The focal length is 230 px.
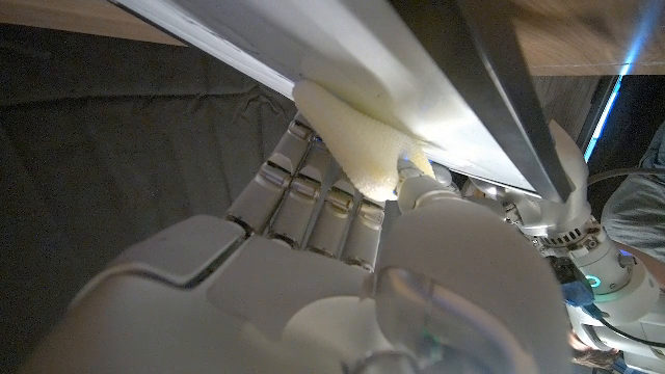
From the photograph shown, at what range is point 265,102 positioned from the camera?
1.822 feet

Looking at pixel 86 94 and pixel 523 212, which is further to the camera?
pixel 86 94

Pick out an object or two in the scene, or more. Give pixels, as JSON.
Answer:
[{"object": "whiteboard", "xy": [343, 57]}, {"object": "cloth", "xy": [353, 140]}]

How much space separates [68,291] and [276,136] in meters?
0.508

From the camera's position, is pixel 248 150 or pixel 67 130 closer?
pixel 67 130

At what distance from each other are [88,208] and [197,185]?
18.0cm

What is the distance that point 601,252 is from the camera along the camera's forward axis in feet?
0.795

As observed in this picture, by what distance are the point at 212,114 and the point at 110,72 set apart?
16.1 centimetres

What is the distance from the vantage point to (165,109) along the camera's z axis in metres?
0.452

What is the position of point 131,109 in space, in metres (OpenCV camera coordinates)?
(-0.376, -0.145, 0.423)

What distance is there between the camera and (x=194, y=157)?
1.658 feet

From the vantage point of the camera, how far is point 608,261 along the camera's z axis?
24.3 centimetres

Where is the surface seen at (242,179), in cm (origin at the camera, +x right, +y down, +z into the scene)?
(-23.7, -3.7, 58.2)

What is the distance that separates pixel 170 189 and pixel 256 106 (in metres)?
0.252

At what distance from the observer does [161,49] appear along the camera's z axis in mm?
420

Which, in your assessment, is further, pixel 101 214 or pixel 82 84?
pixel 101 214

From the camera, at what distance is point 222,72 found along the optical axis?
0.487 metres

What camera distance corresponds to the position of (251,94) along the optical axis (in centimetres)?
53.2
